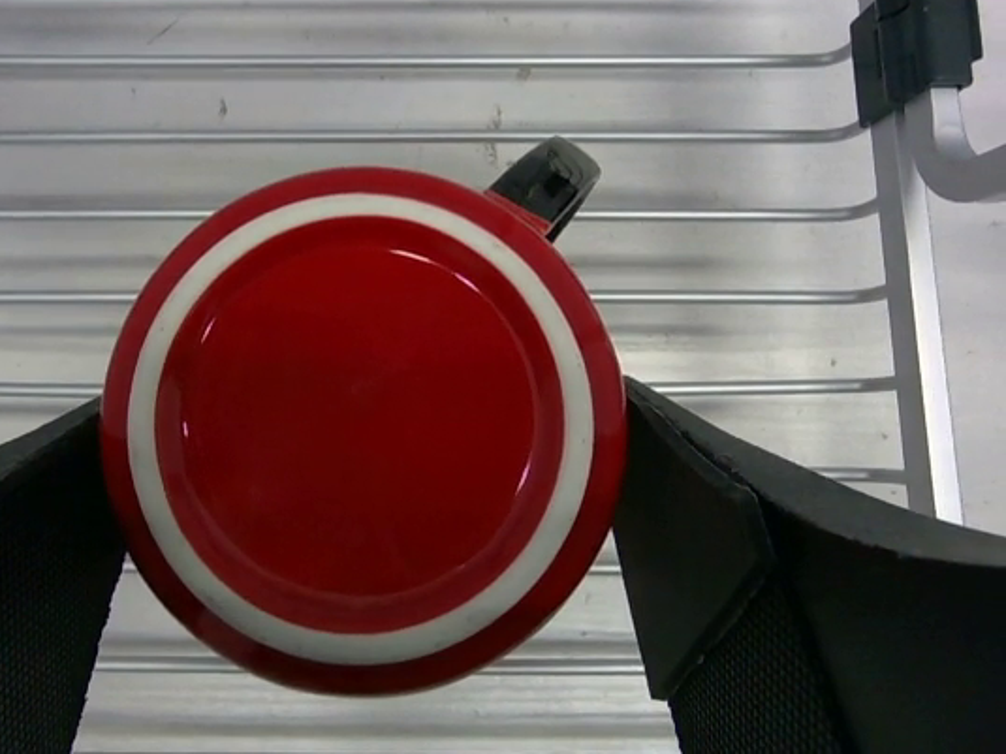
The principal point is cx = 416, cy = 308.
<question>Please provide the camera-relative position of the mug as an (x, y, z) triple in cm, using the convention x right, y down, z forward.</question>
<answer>(-0.8, 1.8, 11.1)</answer>
